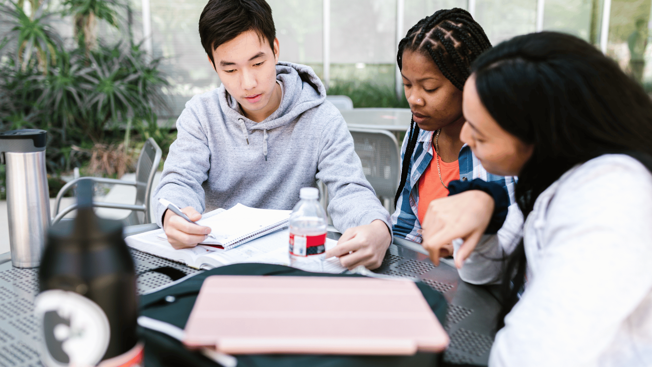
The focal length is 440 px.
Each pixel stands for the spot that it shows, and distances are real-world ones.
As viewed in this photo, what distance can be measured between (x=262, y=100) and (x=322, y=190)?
0.95 meters

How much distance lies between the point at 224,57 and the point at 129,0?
4.51m

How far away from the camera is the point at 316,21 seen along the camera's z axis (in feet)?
18.9

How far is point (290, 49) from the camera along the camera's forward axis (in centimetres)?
572

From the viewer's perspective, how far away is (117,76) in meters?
4.46

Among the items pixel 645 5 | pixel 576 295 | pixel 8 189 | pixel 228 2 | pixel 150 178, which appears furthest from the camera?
pixel 645 5

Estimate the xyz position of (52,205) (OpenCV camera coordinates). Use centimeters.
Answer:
(-223, 18, 361)

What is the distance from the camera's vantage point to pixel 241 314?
1.72ft

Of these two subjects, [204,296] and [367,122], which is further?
[367,122]

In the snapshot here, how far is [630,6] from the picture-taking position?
6.58 metres

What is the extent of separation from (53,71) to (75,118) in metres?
0.51

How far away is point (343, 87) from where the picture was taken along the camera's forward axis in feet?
19.4

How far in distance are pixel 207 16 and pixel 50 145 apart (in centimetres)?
398

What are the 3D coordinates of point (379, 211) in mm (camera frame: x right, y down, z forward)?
(143, 76, 1191)

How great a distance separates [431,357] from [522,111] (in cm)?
37

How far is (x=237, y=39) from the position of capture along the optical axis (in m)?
1.38

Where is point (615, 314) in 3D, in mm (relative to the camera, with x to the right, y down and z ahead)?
(346, 156, 529)

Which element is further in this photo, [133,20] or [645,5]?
[645,5]

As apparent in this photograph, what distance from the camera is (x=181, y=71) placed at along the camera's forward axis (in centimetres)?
548

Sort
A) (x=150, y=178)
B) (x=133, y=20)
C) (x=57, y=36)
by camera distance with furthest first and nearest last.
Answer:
(x=133, y=20) > (x=57, y=36) > (x=150, y=178)

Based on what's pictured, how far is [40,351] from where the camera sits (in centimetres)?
68

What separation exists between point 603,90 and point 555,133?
0.09m
